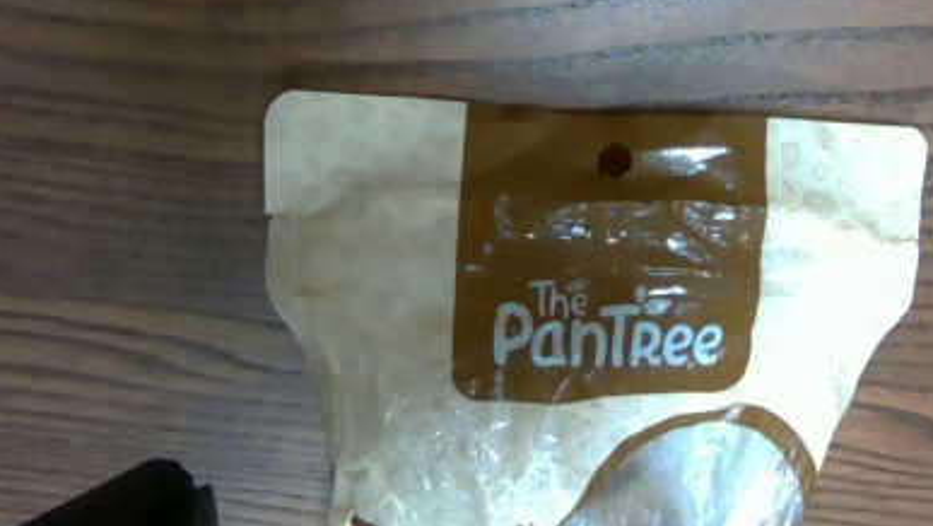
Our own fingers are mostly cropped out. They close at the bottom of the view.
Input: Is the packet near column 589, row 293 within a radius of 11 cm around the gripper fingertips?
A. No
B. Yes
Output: B
